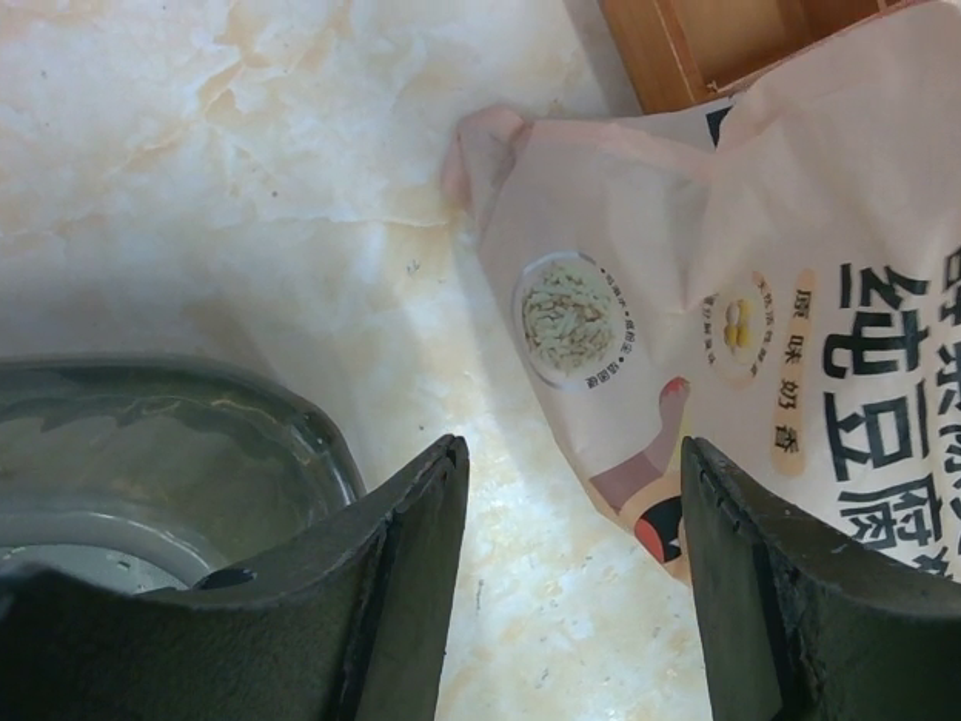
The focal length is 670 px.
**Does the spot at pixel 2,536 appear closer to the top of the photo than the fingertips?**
No.

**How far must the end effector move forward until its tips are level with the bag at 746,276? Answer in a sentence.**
Counting only the direction the gripper points, the bag at 746,276 is ahead of the jaw tips by 5.9 cm.

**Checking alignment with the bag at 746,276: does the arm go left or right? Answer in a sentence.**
Relative to my fingers, the bag at 746,276 is on my right.

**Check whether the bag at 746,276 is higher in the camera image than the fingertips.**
Yes.

